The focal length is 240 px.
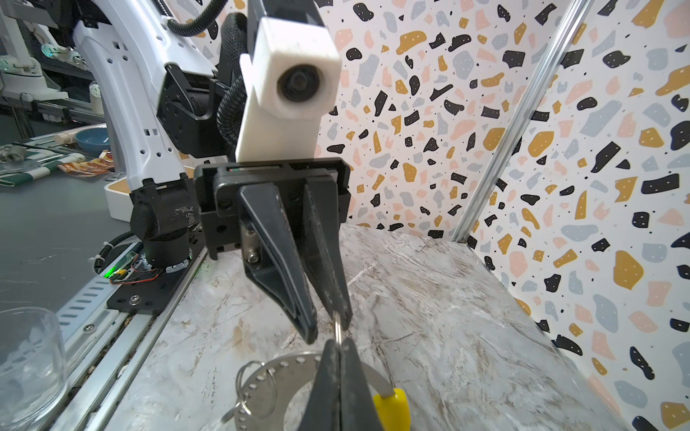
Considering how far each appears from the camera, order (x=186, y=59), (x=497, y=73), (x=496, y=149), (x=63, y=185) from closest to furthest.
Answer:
1. (x=186, y=59)
2. (x=63, y=185)
3. (x=497, y=73)
4. (x=496, y=149)

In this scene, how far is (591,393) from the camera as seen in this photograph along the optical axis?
422mm

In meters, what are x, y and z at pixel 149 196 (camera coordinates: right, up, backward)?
(-0.256, 0.021, -0.327)

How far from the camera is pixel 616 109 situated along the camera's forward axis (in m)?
0.486

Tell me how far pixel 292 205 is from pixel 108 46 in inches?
13.20

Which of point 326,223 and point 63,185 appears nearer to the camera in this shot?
point 326,223

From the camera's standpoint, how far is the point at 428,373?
14.79 inches

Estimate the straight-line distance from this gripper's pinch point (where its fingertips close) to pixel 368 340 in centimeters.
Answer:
34.1

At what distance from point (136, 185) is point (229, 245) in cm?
26.6

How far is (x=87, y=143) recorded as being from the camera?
660 mm

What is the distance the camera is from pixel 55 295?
339mm

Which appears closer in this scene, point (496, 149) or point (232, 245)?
point (232, 245)

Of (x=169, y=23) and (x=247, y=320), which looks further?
(x=247, y=320)

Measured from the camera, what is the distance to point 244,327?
1.206 ft

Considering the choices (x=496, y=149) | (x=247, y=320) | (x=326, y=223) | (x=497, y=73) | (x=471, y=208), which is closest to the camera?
(x=326, y=223)

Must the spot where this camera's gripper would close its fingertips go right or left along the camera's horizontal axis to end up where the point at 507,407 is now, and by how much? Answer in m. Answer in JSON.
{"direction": "right", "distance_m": 0.254}

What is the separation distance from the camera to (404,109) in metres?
0.664

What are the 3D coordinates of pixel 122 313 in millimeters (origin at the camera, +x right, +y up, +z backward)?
(-306, -133, -341)

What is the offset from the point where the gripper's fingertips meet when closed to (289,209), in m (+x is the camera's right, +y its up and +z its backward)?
(-0.031, 0.053, -0.062)

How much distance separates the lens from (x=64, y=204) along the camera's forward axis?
490 mm

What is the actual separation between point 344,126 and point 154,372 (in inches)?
23.81

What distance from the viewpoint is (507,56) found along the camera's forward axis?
2.051ft

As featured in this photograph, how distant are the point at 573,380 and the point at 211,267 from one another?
68.5 cm

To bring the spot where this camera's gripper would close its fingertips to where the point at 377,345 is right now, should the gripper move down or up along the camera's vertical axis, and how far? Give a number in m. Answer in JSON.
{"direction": "down", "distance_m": 0.153}

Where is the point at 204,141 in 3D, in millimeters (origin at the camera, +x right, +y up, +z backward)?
(-123, 61, -221)

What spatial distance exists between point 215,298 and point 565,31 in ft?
3.088

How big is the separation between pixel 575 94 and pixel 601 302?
17.03 inches
